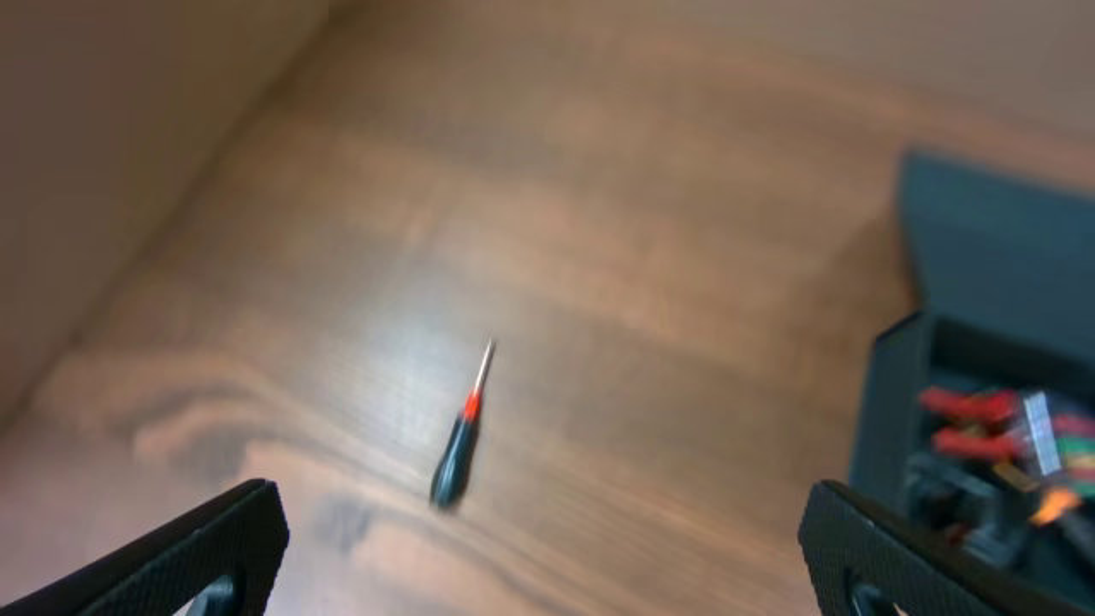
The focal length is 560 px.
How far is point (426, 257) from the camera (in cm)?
52.8
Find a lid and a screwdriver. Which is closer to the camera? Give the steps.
Lid: pixel (998, 228), depth ≈ 50.7 cm
Screwdriver: pixel (454, 467), depth ≈ 44.5 cm
Comparison: 44.5 < 50.7
Closer: screwdriver
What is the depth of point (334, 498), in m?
0.449
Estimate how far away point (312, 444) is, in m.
0.465
